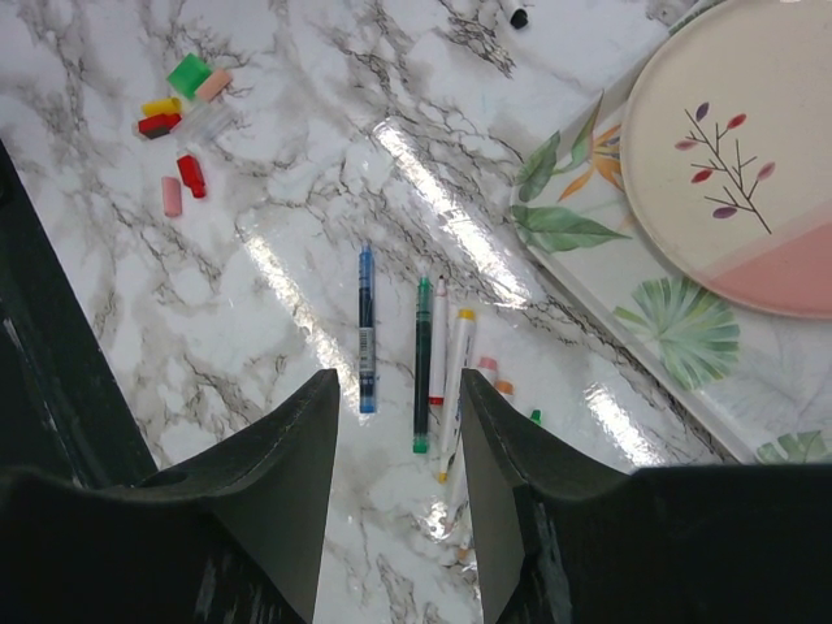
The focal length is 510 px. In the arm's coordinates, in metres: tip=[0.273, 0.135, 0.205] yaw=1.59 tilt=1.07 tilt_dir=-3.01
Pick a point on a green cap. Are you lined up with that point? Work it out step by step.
Green cap: pixel (191, 72)
Spot straight below the gripper: (470, 398)
Offset right in the picture ≈ -0.217 m
Offset up in the picture ≈ 0.263 m
Picture right, in the arm's axes = (cos(yaw), sin(yaw)) = (cos(1.59), sin(1.59)) = (-0.019, 1.000)
Picture up, in the arm's axes = (-sin(yaw), cos(yaw)) = (-1.000, -0.019)
Move = offset right * picture right + offset up * picture up = -0.217 * (-0.019, 1.000) + 0.263 * (-1.000, -0.019) = (-0.259, -0.222) m
New position = tip + move = (0.273, 0.135) + (-0.259, -0.222) = (0.014, -0.087) m
Distance to move = sqrt((-0.259)^2 + (-0.222)^2) = 0.341 m
Lined up (within 0.02 m)? 0.341 >= 0.02, so no
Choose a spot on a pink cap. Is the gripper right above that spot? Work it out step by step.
Pink cap: pixel (172, 189)
Spot straight below the gripper: (470, 398)
Offset right in the picture ≈ -0.232 m
Offset up in the picture ≈ 0.167 m
Picture right, in the arm's axes = (cos(yaw), sin(yaw)) = (cos(1.59), sin(1.59)) = (-0.019, 1.000)
Picture up, in the arm's axes = (-sin(yaw), cos(yaw)) = (-1.000, -0.019)
Move = offset right * picture right + offset up * picture up = -0.232 * (-0.019, 1.000) + 0.167 * (-1.000, -0.019) = (-0.163, -0.235) m
New position = tip + move = (0.273, 0.135) + (-0.163, -0.235) = (0.110, -0.100) m
Distance to move = sqrt((-0.163)^2 + (-0.235)^2) = 0.286 m
Lined up (within 0.02 m)? 0.286 >= 0.02, so no
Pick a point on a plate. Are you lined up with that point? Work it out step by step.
Plate: pixel (726, 133)
Spot straight below the gripper: (470, 398)
Offset right in the picture ≈ 0.164 m
Offset up in the picture ≈ 0.158 m
Picture right, in the arm's axes = (cos(yaw), sin(yaw)) = (cos(1.59), sin(1.59)) = (-0.019, 1.000)
Picture up, in the arm's axes = (-sin(yaw), cos(yaw)) = (-1.000, -0.019)
Move = offset right * picture right + offset up * picture up = 0.164 * (-0.019, 1.000) + 0.158 * (-1.000, -0.019) = (-0.161, 0.161) m
New position = tip + move = (0.273, 0.135) + (-0.161, 0.161) = (0.112, 0.296) m
Distance to move = sqrt((-0.161)^2 + 0.161^2) = 0.228 m
Lined up (within 0.02 m)? 0.228 >= 0.02, so no
